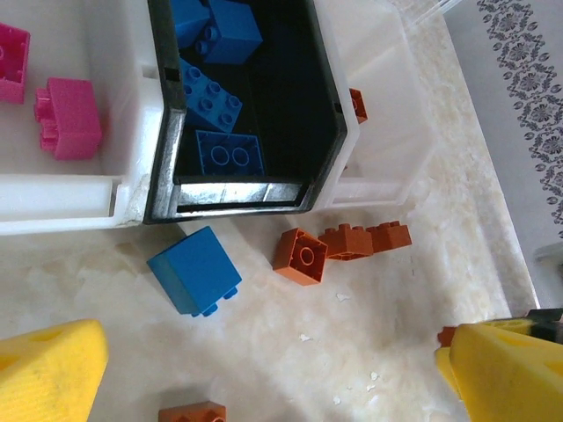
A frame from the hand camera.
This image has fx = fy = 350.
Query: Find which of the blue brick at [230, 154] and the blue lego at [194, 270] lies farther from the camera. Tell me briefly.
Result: The blue brick is further.
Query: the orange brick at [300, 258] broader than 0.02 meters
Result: yes
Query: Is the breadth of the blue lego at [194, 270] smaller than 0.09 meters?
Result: yes
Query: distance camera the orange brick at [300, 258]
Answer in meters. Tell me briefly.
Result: It's 0.248 meters away.
